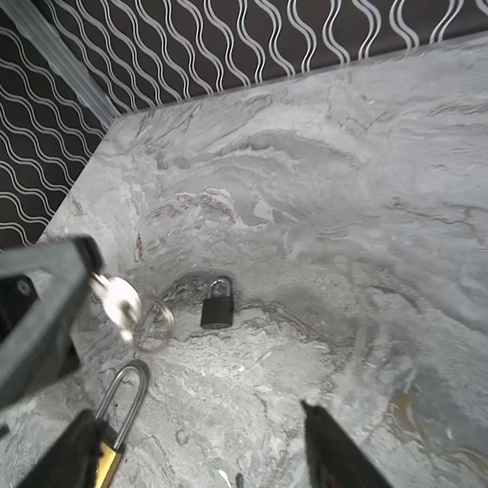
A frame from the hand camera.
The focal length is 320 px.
<question>If the brass padlock at (109, 461) tows the small black padlock at (216, 304) behind it, which way is the pair heading in the image, left or right?</question>
<answer>left</answer>
<question>A lid slides in horizontally and hides the small black padlock at (216, 304) only after hiding the small silver key at (119, 301). From which side of the image does it enter: right or left?</question>
<answer>left</answer>
